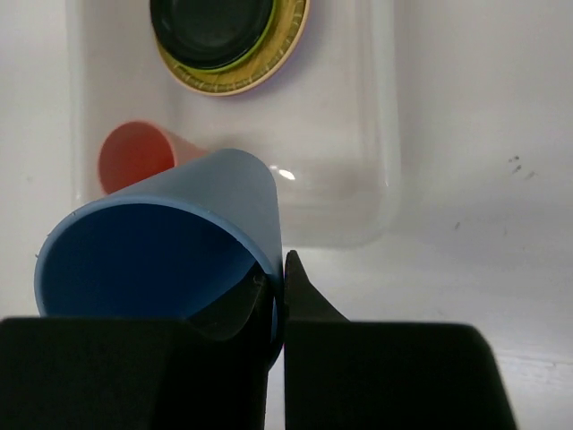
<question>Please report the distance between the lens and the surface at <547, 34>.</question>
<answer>34.7 centimeters</answer>
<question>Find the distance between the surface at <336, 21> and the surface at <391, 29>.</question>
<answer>6.3 centimeters</answer>
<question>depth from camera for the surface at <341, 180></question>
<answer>40.1 centimeters</answer>
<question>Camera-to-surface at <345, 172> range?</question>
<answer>40.0 centimeters</answer>
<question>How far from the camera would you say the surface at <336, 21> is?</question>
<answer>39.4 centimeters</answer>
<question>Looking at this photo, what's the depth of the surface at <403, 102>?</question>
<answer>38.3 centimeters</answer>
